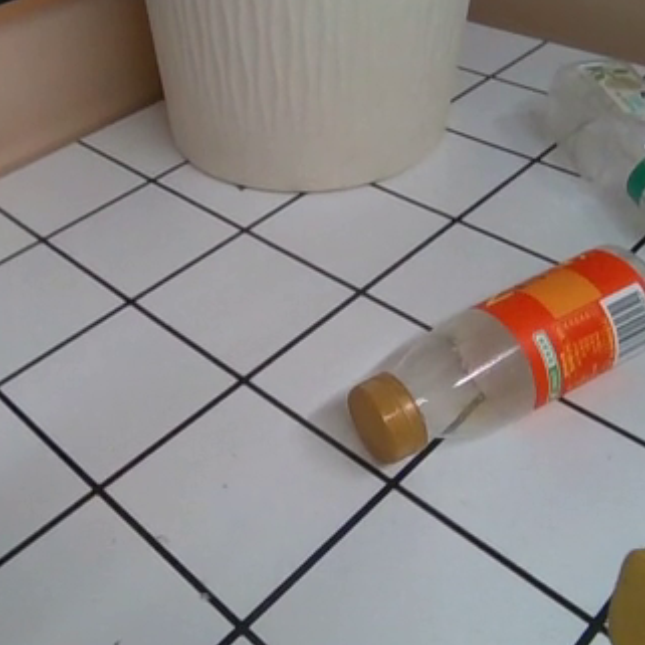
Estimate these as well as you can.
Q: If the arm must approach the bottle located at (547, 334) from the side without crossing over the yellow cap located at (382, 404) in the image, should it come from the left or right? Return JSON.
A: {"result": "right"}
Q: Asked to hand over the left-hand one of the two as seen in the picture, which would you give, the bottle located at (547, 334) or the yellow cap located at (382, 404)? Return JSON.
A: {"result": "the yellow cap"}
